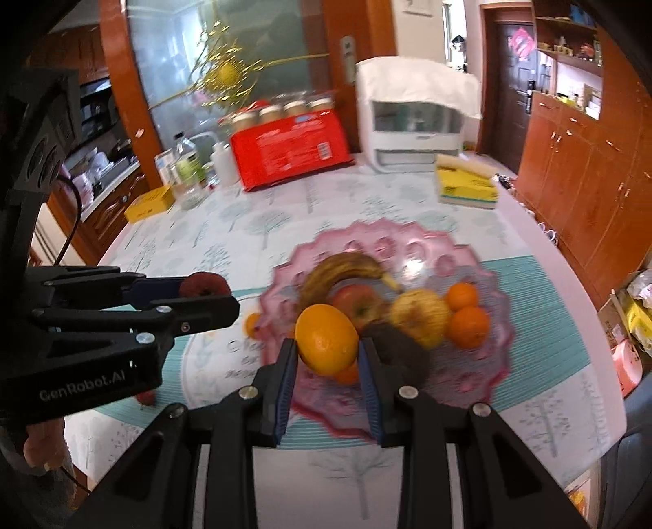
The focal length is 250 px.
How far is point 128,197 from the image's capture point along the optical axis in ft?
4.188

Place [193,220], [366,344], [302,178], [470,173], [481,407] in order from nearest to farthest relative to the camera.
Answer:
1. [481,407]
2. [366,344]
3. [470,173]
4. [193,220]
5. [302,178]

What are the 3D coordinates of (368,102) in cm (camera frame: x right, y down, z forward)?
(8.9, -38.1, 42.9)

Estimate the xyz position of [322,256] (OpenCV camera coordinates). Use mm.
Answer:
(-5, -31, 322)

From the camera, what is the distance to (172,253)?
0.460 m

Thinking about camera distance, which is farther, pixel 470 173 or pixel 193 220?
pixel 193 220

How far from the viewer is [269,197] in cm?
54.8

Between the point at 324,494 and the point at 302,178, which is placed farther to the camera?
the point at 302,178

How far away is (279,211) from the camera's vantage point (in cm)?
50.1

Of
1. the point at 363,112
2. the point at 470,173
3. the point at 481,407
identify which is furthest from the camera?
the point at 363,112

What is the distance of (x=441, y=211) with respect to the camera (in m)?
0.444

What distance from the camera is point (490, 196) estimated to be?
417 millimetres

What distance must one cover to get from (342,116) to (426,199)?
0.362 metres

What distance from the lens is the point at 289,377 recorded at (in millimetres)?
95

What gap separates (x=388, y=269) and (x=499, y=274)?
191 millimetres

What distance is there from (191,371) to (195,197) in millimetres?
487

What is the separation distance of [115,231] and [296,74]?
1.467 m

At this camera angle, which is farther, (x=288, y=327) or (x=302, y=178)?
(x=302, y=178)

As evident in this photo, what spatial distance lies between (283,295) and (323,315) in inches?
6.71

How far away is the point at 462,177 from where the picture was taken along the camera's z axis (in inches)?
16.78

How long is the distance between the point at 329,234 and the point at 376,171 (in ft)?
1.173

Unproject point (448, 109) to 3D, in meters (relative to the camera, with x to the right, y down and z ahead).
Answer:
(0.289, -0.406, 0.436)

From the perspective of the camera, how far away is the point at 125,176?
121.3cm
